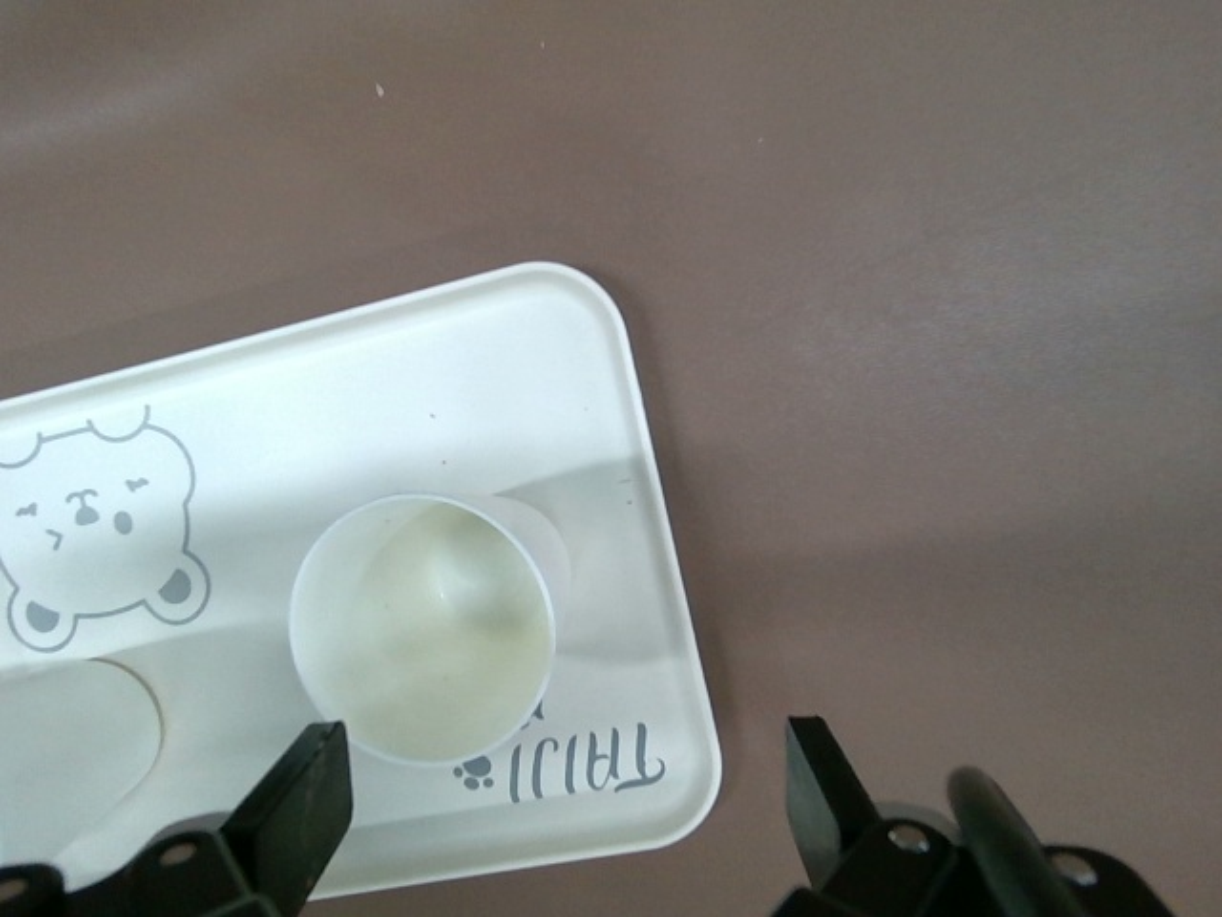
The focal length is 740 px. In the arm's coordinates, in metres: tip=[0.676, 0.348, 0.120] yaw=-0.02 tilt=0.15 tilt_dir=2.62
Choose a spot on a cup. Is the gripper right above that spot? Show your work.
Cup: at (426, 593)
Where the gripper would land: (626, 604)
Error right in the image ~ -0.078 m
Error up in the image ~ 0.004 m
Image right, in the arm's axes = (cos(yaw), sin(yaw)) = (cos(-0.02), sin(-0.02)) = (1.000, -0.020)
Image up, in the arm's axes = (-sin(yaw), cos(yaw)) = (0.020, 1.000)
Move = error right * image right + error up * image up = -0.078 * (1.000, -0.020) + 0.004 * (0.020, 1.000) = (-0.078, 0.006) m
Target = tip + move = (0.676, 0.348) + (-0.078, 0.006) = (0.598, 0.354) m
Distance to move = sqrt((-0.078)**2 + 0.006**2) = 0.078 m
Lined up (within 0.02 m)? 0.078 >= 0.02, so no
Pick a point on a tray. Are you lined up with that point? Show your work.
Tray: at (489, 383)
Where the gripper would land: (626, 604)
Error right in the image ~ -0.051 m
Error up in the image ~ 0.086 m
Image right, in the arm's axes = (cos(yaw), sin(yaw)) = (cos(-0.02), sin(-0.02)) = (1.000, -0.020)
Image up, in the arm's axes = (-sin(yaw), cos(yaw)) = (0.020, 1.000)
Move = error right * image right + error up * image up = -0.051 * (1.000, -0.020) + 0.086 * (0.020, 1.000) = (-0.049, 0.087) m
Target = tip + move = (0.676, 0.348) + (-0.049, 0.087) = (0.627, 0.435) m
Distance to move = sqrt((-0.049)**2 + 0.087**2) = 0.100 m
Lined up (within 0.02 m)? 0.100 >= 0.02, so no
